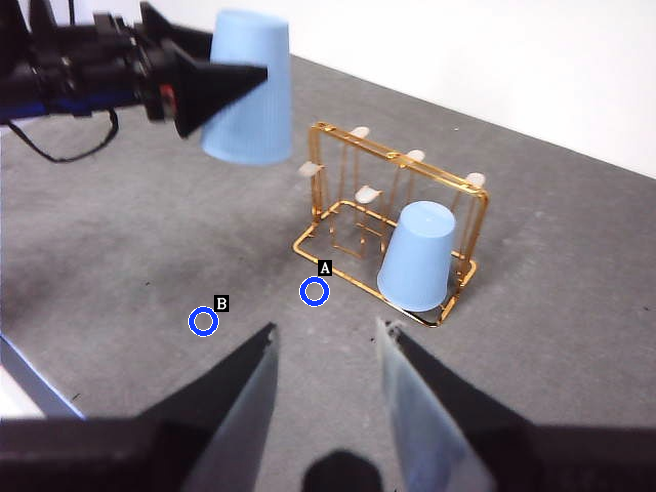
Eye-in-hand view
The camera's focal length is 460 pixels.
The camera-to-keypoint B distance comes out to 55.6 centimeters.
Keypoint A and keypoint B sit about 13.9 centimeters from each other.
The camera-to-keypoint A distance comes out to 58.9 centimeters.
